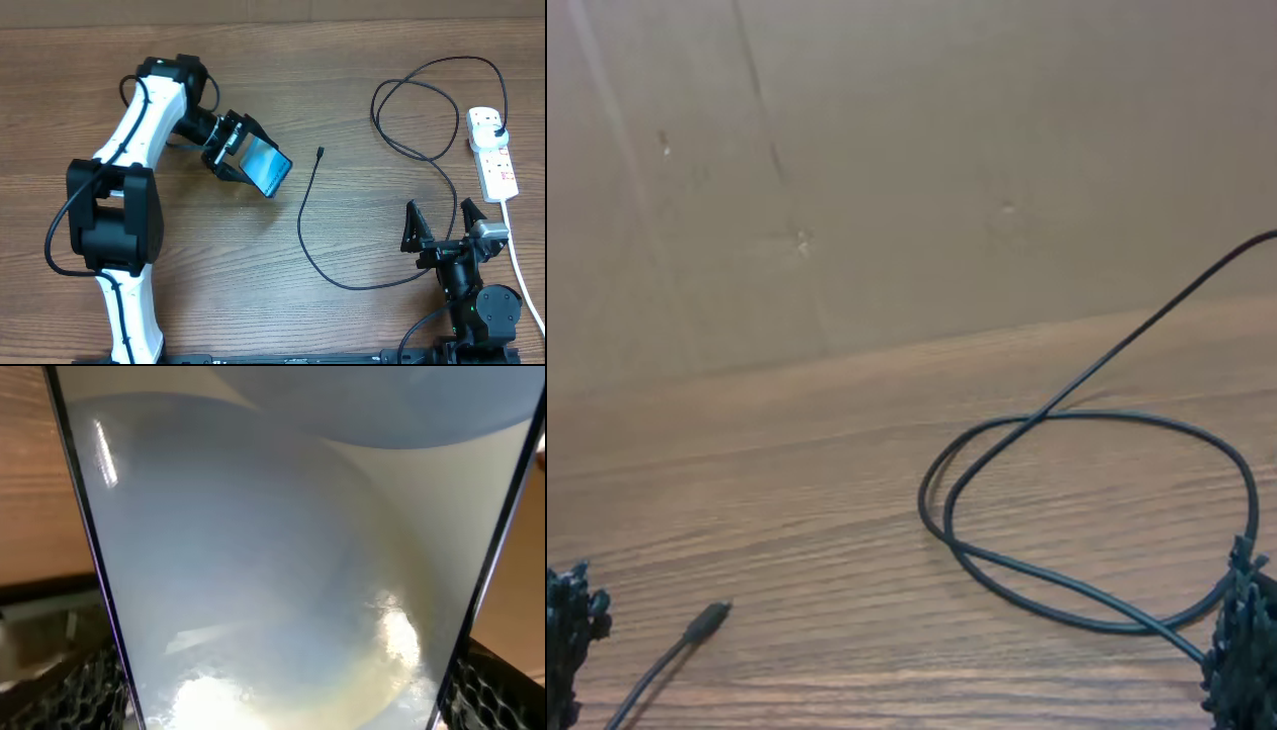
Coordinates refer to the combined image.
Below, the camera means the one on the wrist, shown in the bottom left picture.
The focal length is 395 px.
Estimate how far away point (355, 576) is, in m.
0.076
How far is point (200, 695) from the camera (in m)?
0.090
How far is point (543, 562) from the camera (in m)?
0.795
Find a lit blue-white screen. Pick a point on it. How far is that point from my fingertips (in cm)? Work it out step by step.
Where the fingertips would meet: pixel (291, 652), depth ≈ 9.5 cm
Lit blue-white screen: pixel (306, 513), depth ≈ 7.1 cm
Ahead = object depth − fingertip depth = 7.1 − 9.5 = -2.4 cm
Right of the fingertips ≈ 0.3 cm
Down from the fingertips ≈ -3.4 cm
Distance = √(ahead² + right² + down²) = √((-2.4)² + 0.3² + (-3.4)²) = 4.2 cm
